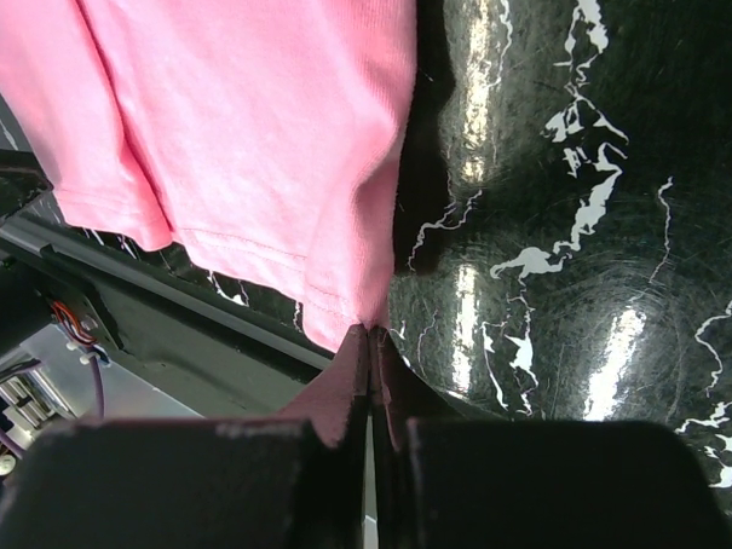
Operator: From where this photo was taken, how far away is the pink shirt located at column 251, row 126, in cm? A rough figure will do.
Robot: About 16 cm
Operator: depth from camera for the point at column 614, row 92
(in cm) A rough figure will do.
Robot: About 10 cm
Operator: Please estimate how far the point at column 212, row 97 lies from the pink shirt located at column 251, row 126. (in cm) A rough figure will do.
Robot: About 2 cm
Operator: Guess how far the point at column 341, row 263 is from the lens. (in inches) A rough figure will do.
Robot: About 6 in
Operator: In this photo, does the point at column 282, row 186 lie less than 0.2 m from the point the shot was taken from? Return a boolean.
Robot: True
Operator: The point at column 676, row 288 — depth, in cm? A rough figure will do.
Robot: About 12 cm
